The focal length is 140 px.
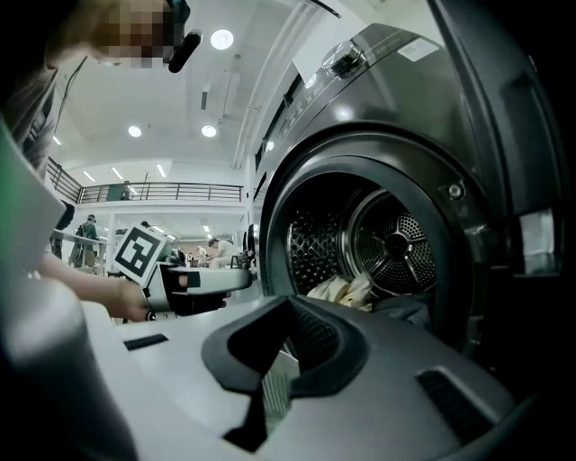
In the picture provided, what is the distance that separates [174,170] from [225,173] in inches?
86.32

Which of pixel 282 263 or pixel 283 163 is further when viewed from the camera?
pixel 282 263

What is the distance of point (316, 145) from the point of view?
196 millimetres

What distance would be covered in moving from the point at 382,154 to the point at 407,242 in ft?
1.599

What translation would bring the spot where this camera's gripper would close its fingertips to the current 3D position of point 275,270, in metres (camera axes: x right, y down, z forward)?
(-0.031, 0.076, 0.293)

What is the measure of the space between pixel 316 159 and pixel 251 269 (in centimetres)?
319.4

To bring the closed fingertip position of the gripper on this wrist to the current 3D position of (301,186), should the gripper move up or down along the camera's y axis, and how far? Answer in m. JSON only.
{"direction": "up", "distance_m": 0.134}

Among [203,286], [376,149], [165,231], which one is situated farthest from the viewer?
[165,231]

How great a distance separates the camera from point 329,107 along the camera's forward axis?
5.73 inches

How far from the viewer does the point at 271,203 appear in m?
0.353

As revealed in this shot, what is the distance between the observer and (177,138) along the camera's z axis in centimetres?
377.1

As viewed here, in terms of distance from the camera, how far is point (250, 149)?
14.999 ft

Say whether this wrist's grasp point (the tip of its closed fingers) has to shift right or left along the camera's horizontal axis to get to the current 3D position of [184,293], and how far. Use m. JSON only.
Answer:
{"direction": "left", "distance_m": 0.129}

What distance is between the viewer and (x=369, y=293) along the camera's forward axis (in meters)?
0.296

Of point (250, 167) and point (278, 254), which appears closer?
point (278, 254)

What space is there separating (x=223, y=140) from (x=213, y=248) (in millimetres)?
4311

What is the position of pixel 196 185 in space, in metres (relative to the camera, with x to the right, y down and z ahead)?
(-3.630, -1.669, 4.628)

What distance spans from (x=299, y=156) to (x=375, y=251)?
20.98 inches

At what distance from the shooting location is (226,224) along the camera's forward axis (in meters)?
5.862

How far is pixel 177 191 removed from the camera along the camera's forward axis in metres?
4.215

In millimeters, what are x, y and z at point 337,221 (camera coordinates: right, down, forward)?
(246, -31, 647)

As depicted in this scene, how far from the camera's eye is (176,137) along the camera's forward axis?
372.3cm

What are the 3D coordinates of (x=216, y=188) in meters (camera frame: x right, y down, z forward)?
(-2.904, -1.593, 4.969)

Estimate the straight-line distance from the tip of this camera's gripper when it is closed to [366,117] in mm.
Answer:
192

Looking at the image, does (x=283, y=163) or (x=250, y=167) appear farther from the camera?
(x=250, y=167)

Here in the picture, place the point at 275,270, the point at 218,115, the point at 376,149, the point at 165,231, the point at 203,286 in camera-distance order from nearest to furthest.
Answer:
the point at 376,149, the point at 203,286, the point at 275,270, the point at 218,115, the point at 165,231

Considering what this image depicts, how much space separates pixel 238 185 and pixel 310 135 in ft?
19.510
